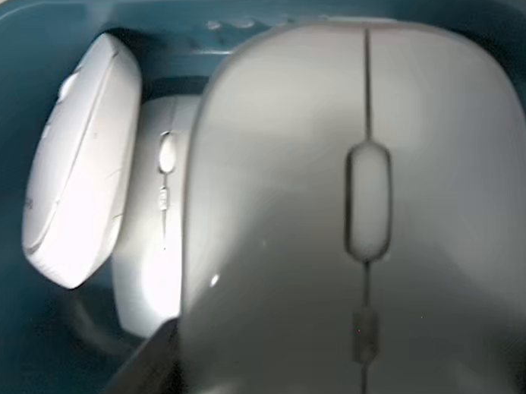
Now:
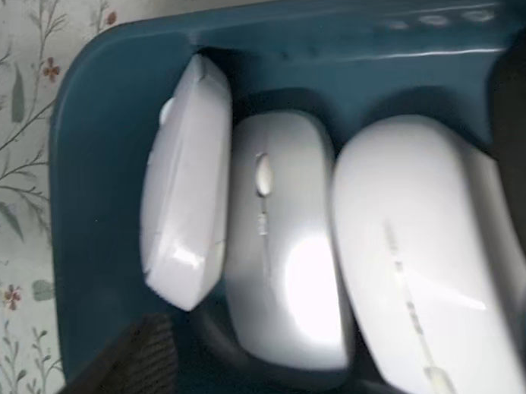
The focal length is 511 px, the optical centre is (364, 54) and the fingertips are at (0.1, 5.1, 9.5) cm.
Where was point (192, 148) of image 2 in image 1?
[101, 119]
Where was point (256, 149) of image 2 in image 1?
[160, 129]
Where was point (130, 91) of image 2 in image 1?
[30, 63]
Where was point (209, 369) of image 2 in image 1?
[79, 358]
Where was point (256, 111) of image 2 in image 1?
[162, 94]
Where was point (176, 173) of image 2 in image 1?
[82, 143]
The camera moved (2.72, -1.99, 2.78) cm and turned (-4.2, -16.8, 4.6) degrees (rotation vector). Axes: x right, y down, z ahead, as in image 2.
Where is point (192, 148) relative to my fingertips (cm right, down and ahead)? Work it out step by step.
Match in image 1: (101, 119)
Lens distortion: small
Corrected for the turn = (101, 119) rotated by (4.2, 16.8, -4.6) degrees = (275, 90)
Disparity in x = 275 - 192 = 83 px
Pixels from centre = 275 - 364 = -89 px
Depth = (focal length · move right - pixels from centre · move ahead) / disparity = (511 · 2.72 - (-89) · 2.78) / 83 = (1389.92 - (-247.42)) / 83 = 1637.34 / 83 = 19.7 cm
Right of the camera ≈ -6.7 cm
Down from the camera ≈ 3.4 cm
Offset = (right, down, depth) - fingertips = (-6.7, 3.4, 19.7) - (0.1, 5.1, 9.5) = (-6.8, -1.7, 10.2) cm
Would the fingertips close on that exact spot? no
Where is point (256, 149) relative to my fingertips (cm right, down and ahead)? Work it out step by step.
Match in image 1: (160, 129)
Lens distortion: small
Corrected for the turn = (160, 129) rotated by (4.2, 16.8, -4.6) degrees = (325, 96)
Disparity in x = 325 - 256 = 69 px
Pixels from centre = 325 - 364 = -39 px
Depth = (focal length · move right - pixels from centre · move ahead) / disparity = (511 · 2.72 - (-39) · 2.78) / 69 = (1389.92 - (-108.42)) / 69 = 1498.34 / 69 = 21.7 cm
Right of the camera ≈ -4.6 cm
Down from the camera ≈ 3.8 cm
Offset = (right, down, depth) - fingertips = (-4.6, 3.8, 21.7) - (0.1, 5.1, 9.5) = (-4.7, -1.3, 12.2) cm
Would the fingertips close on that exact spot? no
